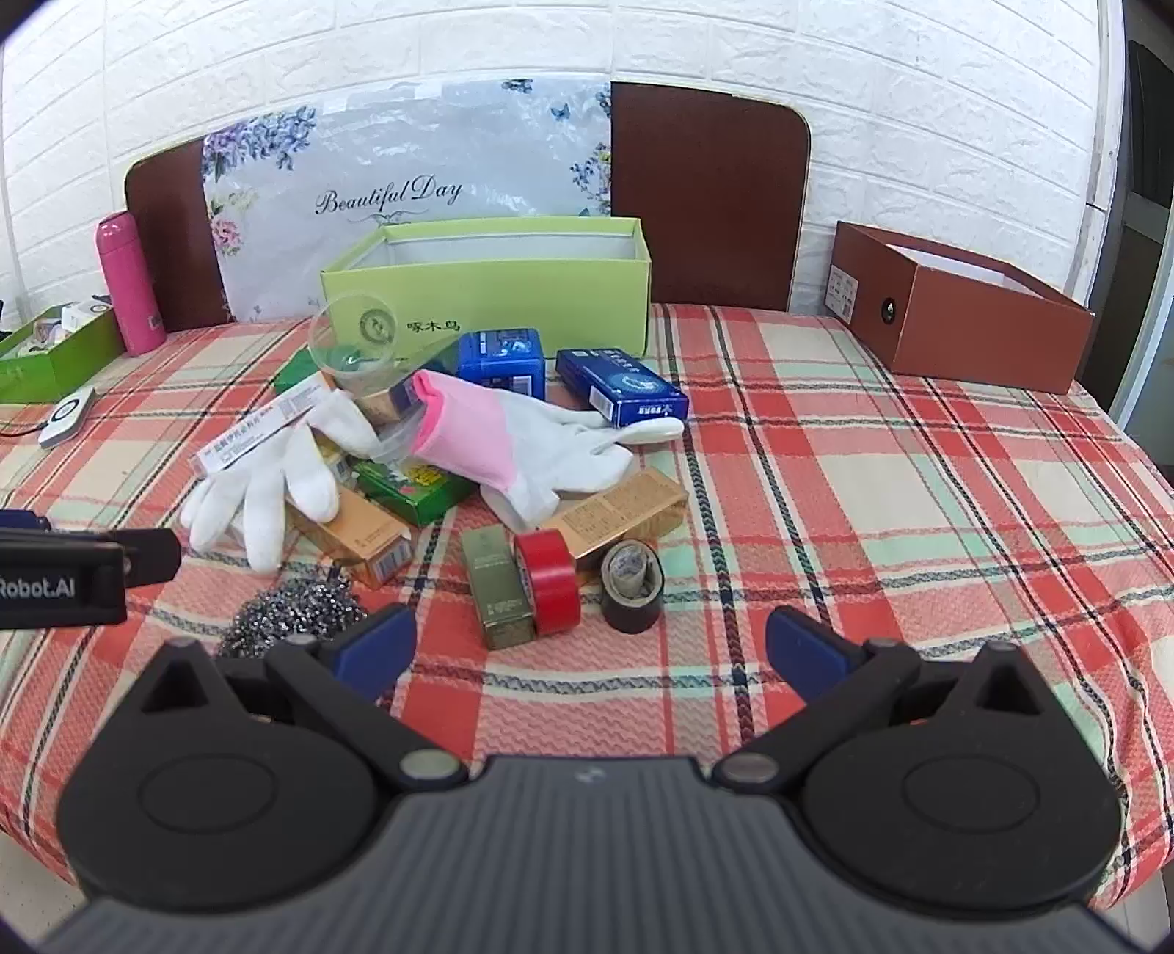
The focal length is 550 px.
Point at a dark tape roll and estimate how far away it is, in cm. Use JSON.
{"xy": [632, 587], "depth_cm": 24.8}
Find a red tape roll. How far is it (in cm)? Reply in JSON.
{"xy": [551, 583], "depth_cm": 22.1}
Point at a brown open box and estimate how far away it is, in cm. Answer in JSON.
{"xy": [954, 312], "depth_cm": 40.3}
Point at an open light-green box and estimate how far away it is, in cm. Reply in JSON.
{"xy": [483, 293], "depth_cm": 41.1}
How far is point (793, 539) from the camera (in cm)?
29.6
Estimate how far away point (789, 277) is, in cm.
55.4
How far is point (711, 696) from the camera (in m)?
0.21
